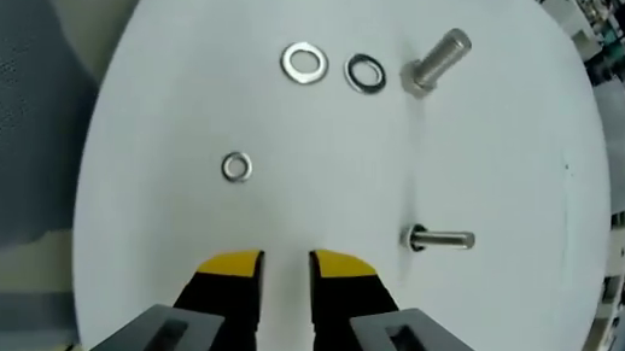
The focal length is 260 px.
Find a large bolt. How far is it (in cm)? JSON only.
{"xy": [420, 74], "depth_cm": 17.3}
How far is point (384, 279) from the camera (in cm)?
14.5
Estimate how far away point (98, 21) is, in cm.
29.9
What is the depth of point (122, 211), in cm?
14.2
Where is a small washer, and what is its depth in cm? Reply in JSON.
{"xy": [299, 76], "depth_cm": 18.0}
